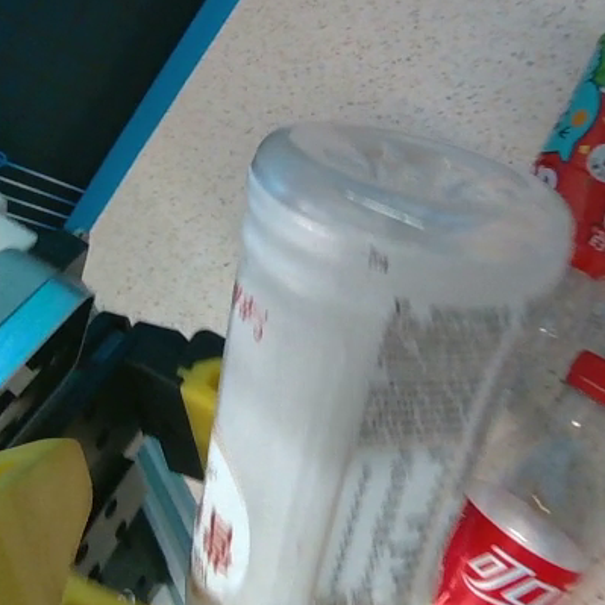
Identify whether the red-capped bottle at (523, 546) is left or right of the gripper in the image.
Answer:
Right.
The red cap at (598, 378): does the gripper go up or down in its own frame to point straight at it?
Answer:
Down.
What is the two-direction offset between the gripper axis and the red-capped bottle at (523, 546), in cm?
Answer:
6.6 centimeters to the right / 14.2 centimeters down.
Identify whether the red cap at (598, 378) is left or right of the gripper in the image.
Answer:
Right.
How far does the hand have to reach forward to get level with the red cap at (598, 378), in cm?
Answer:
Approximately 13.7 centimeters.
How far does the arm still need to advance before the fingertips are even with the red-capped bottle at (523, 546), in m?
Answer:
Approximately 0.093 meters.
